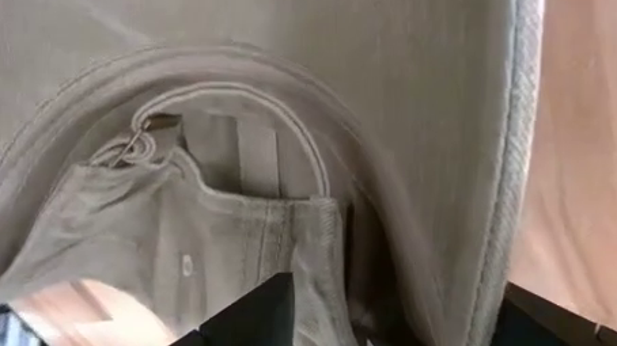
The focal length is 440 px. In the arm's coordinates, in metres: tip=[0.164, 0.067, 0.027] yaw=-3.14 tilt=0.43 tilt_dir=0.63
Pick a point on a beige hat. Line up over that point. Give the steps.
Beige hat: at (272, 117)
Going straight down, the gripper lands at: (422, 206)
Gap right in the image ≈ -0.047 m
Gap up in the image ≈ 0.025 m
Image right, in the arm's axes = (cos(yaw), sin(yaw)) = (cos(-3.14), sin(-3.14)) = (-1.000, -0.002)
Image up, in the arm's axes = (-sin(yaw), cos(yaw)) = (0.002, -1.000)
Move = gap right × image right + gap up × image up = -0.047 × (-1.000, -0.002) + 0.025 × (0.002, -1.000) = (0.047, -0.025) m
Goal = tip + move = (0.164, 0.067) + (0.047, -0.025) = (0.211, 0.042) m
Length of the move = √(0.047² + (-0.025)²) = 0.053 m
Already lined up (within 0.02 m)? 0.053 ≥ 0.02, so no
